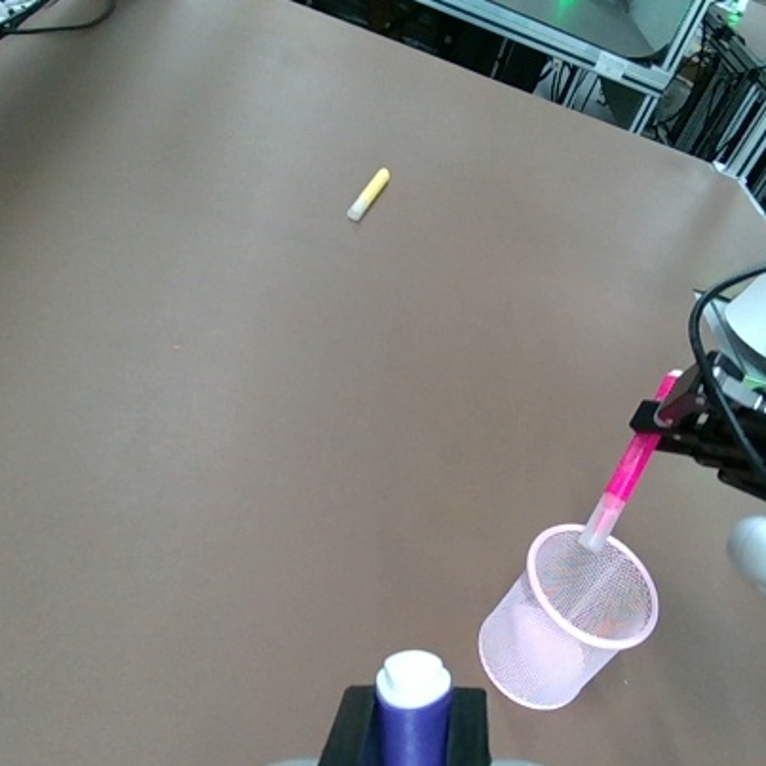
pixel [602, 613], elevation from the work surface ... 0.056 m
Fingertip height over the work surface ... 0.262 m
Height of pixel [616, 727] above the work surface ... 0.000 m
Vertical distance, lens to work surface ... 0.415 m
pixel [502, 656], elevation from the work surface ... 0.022 m
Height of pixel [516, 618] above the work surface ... 0.057 m
